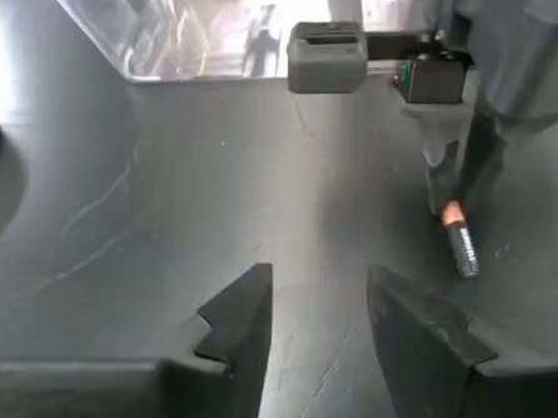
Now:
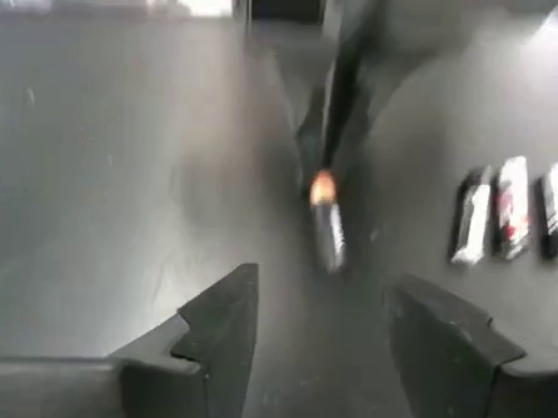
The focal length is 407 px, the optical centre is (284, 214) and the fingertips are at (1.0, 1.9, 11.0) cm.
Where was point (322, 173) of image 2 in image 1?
[453, 202]
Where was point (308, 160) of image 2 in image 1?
[440, 192]
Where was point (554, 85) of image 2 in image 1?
out of view
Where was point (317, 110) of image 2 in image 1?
[452, 155]
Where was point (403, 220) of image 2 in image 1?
[523, 243]
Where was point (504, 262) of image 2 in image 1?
out of view
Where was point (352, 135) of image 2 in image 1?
[484, 178]
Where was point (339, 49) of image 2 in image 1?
[475, 110]
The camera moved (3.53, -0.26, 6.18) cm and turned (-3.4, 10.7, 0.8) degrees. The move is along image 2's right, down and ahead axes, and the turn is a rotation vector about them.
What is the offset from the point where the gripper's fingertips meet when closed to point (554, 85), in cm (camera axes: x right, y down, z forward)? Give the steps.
Match in image 1: out of view, so can't triangulate
Depth by eye ≈ 23.0 cm
Right of the camera ≈ 15.5 cm
Down from the camera ≈ -7.4 cm
From the fingertips = (right, down, depth) − fingertips = (15.5, -7.4, 23.0) − (1.0, 1.9, 11.0) = (14.5, -9.3, 12.0) cm
Would the fingertips close on that exact spot? no
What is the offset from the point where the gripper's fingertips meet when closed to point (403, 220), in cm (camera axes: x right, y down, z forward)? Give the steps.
Match in image 1: (523, 243)
Lens distortion: small, but the shift is too small to rely on once the turn is undone
Depth by eye ≈ 19.1 cm
Right of the camera = (x − centre x) × depth ÷ focal length = (403 − 284) × 19.1 ÷ 407 = 5.6 cm
Down from the camera = (y − centre y) × depth ÷ focal length = (220 − 214) × 19.1 ÷ 407 = 0.3 cm
From the fingertips = (right, down, depth) − fingertips = (5.6, 0.3, 19.1) − (1.0, 1.9, 11.0) = (4.6, -1.6, 8.1) cm
Would the fingertips close on that exact spot? no
